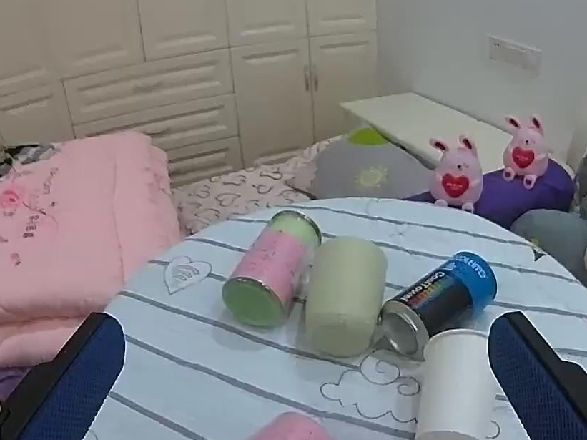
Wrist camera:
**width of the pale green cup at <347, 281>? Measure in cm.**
approximately 7.2 cm

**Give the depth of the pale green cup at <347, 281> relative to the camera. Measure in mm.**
approximately 403 mm

